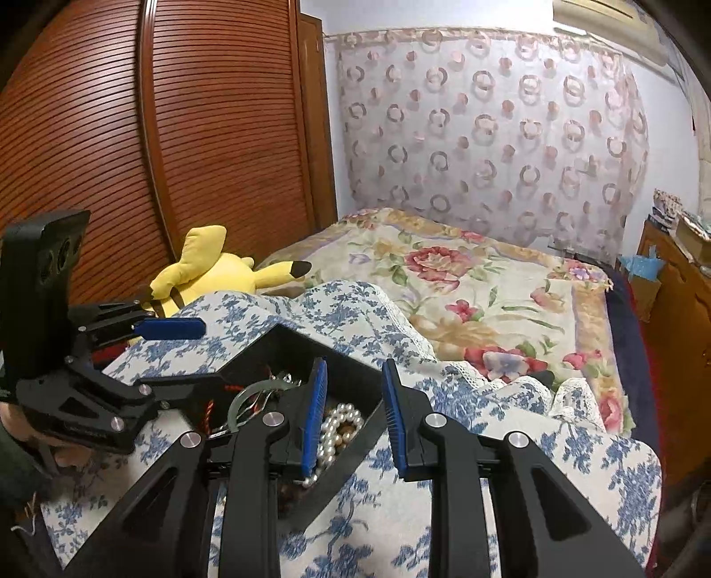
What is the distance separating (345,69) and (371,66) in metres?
0.237

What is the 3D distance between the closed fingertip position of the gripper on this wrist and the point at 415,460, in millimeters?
66

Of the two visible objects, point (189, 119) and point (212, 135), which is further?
point (212, 135)

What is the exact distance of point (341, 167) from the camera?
2.113 meters

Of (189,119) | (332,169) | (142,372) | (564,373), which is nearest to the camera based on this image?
(142,372)

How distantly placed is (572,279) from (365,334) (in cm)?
89.9

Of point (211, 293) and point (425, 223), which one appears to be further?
point (425, 223)

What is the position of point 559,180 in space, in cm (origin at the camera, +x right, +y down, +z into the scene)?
(135.2, -78.8, 129.8)

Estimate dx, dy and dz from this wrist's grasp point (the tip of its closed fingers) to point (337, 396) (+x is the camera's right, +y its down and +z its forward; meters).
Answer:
(-0.016, 0.050, 0.107)

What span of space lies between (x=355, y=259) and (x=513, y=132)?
1.424 metres

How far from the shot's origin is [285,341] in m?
0.253

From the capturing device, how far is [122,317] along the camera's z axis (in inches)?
5.97

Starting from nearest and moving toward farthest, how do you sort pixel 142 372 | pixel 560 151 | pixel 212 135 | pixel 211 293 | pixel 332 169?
pixel 142 372 → pixel 211 293 → pixel 212 135 → pixel 560 151 → pixel 332 169

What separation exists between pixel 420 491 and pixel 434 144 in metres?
2.010

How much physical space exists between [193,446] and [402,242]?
1195mm

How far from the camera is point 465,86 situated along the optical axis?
4.249ft

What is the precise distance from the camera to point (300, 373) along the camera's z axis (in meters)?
0.258

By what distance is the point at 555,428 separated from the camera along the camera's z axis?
7.07 inches

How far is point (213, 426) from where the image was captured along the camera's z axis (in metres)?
0.208

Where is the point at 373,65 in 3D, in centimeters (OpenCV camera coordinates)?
(14.2, -175.8, 148.5)

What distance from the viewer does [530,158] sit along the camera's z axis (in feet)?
4.409

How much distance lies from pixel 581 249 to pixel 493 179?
81.4 cm

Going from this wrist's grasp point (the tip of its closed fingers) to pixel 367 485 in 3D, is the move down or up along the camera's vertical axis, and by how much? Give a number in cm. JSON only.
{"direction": "down", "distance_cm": 10.6}

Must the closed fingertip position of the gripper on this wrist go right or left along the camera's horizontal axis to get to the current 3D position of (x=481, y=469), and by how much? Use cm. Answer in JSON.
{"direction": "right", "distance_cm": 3.6}

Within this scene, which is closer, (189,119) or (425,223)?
(189,119)

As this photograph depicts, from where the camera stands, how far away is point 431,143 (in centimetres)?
166.5

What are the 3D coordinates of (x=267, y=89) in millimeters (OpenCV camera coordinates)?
(-357, -865, 838)
